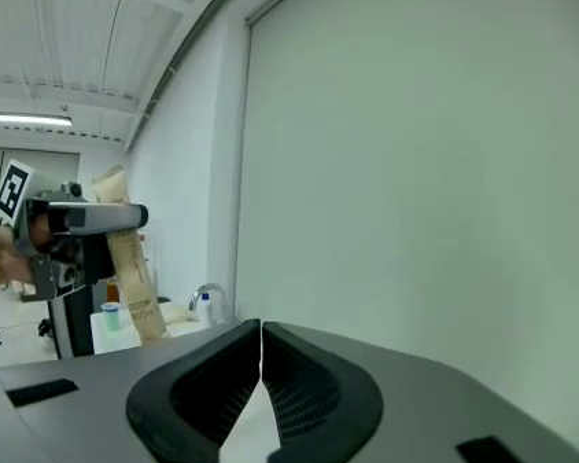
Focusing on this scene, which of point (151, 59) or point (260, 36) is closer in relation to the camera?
point (260, 36)

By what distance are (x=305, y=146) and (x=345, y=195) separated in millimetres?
241

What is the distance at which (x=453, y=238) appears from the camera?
43.9 cm

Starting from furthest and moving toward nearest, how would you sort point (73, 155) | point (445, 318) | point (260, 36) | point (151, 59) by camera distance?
point (73, 155) > point (151, 59) > point (260, 36) > point (445, 318)

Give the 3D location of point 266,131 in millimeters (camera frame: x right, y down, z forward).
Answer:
(-91, -433, 833)

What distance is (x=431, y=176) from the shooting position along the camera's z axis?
466mm

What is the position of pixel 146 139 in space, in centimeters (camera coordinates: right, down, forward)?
(-170.0, -109.4, 198.9)

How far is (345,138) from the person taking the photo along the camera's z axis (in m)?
0.612

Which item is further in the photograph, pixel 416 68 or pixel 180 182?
pixel 180 182

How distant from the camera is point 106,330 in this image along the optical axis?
0.572 meters

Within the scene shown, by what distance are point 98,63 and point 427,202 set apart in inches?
105.31

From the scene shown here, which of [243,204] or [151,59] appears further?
[151,59]

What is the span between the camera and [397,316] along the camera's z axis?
0.524 m

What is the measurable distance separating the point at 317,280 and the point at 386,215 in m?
0.299

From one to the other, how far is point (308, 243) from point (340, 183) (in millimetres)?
227

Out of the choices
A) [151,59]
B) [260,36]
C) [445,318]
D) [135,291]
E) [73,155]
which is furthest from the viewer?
[73,155]

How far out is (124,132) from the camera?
2.596m

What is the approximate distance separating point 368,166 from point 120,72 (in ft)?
8.105

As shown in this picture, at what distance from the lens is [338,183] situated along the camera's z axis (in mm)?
635

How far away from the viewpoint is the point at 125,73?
1363 mm

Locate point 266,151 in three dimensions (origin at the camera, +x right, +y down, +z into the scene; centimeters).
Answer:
(-9.1, -33.6, 83.3)

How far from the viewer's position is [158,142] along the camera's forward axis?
4.970 ft

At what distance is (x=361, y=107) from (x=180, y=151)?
1048 mm
